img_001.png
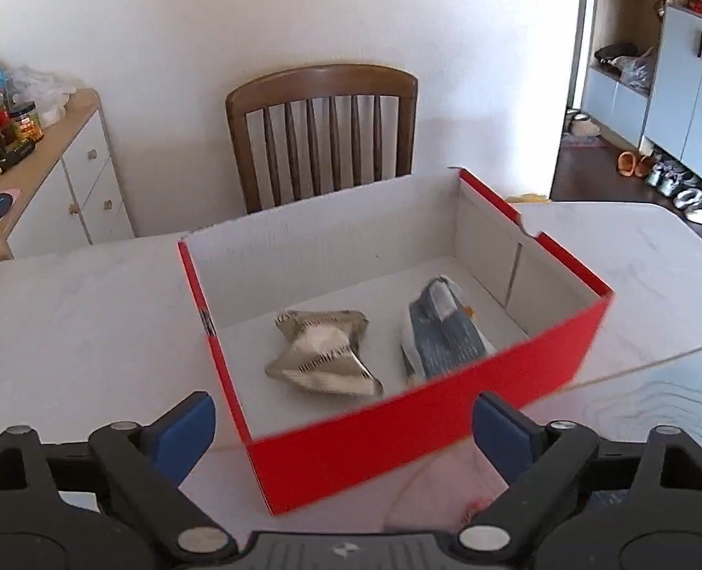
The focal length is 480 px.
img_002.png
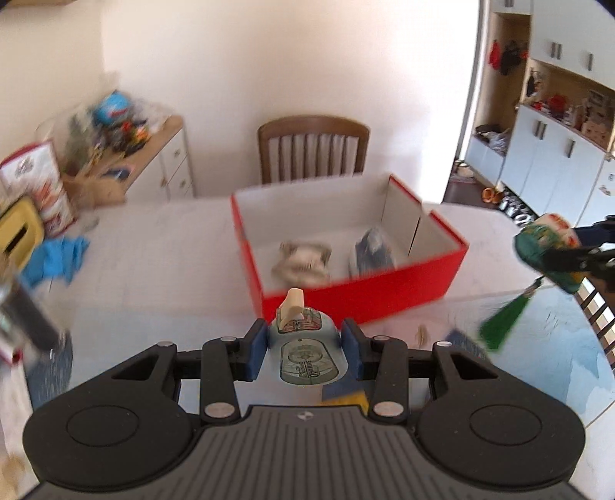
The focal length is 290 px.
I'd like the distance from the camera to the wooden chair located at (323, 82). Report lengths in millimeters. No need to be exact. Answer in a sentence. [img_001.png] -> The camera depth at the wooden chair located at (323, 82) is 1046 mm.
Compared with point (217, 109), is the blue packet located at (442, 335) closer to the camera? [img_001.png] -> yes
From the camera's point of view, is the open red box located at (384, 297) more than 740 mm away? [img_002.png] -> no
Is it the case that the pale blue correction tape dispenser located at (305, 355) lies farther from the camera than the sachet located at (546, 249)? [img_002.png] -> no
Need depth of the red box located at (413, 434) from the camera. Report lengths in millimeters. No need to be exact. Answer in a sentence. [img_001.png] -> The z-distance from the camera to the red box located at (413, 434) is 304 mm.
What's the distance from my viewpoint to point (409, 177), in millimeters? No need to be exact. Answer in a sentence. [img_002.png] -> The estimated depth of point (409, 177) from the camera is 1343 mm.
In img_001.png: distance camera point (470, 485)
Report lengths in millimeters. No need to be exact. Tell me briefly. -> The distance from the camera to point (470, 485) is 325 mm.
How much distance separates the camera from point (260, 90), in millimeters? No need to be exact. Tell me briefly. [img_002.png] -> Point (260, 90) lies at roughly 1016 mm from the camera.
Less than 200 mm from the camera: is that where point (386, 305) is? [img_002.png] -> no
